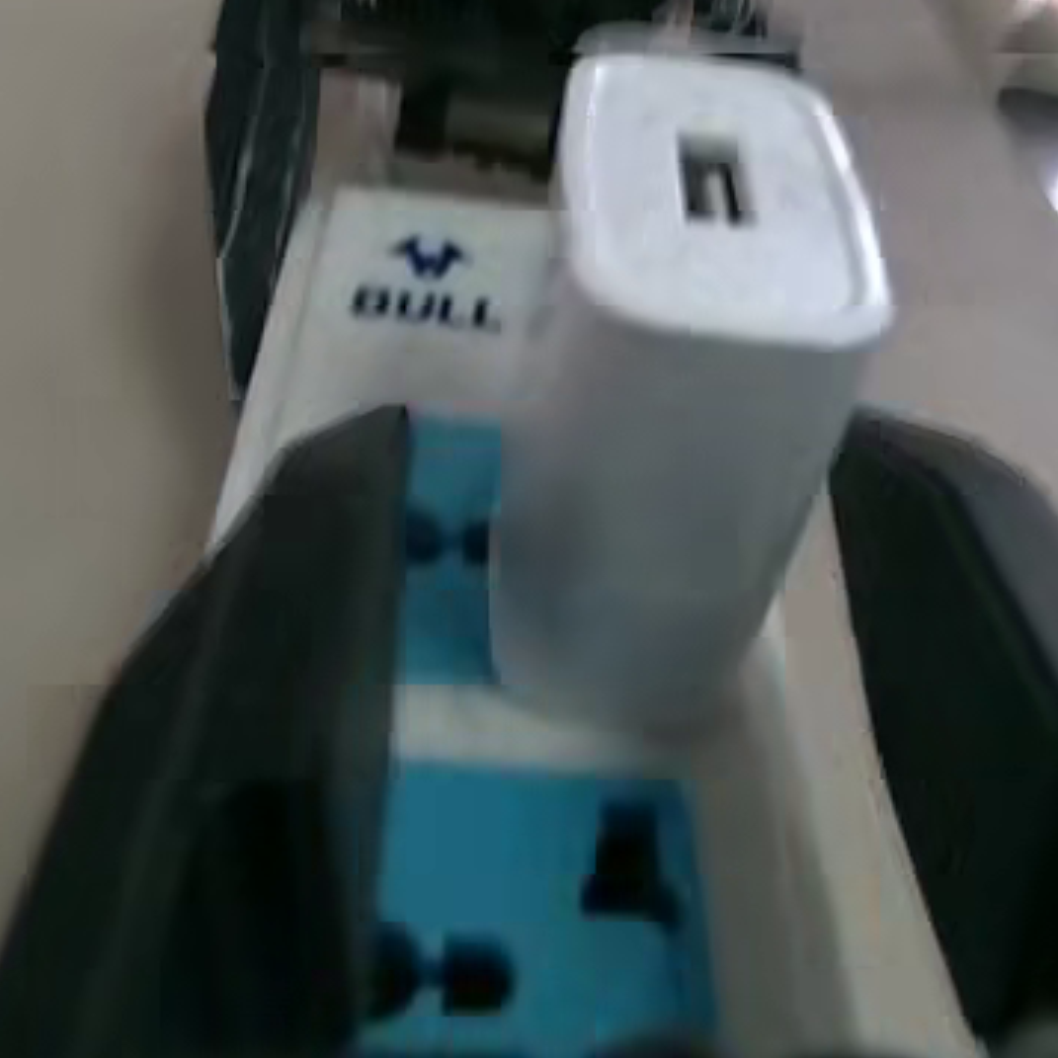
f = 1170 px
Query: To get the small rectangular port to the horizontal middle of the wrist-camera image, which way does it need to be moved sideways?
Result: left
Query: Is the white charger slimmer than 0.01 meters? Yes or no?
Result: no
